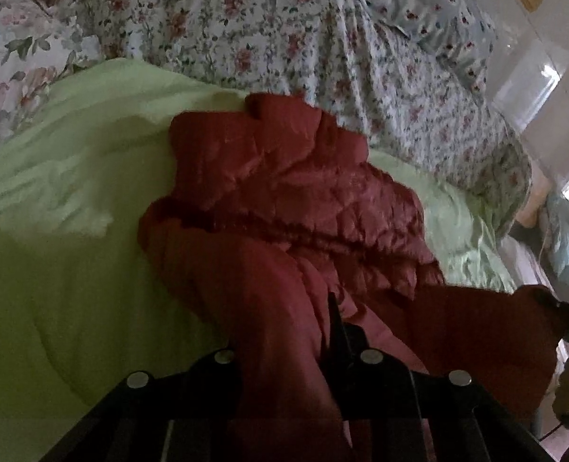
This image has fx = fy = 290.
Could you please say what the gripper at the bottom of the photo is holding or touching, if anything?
It is touching dark red fabric.
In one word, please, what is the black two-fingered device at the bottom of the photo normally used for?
Grasping
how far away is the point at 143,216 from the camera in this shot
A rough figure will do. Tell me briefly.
Somewhere near 12 inches.
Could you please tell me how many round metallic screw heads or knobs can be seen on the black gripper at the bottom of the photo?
Four
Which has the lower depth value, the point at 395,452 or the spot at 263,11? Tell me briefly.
The closer one is the point at 395,452.
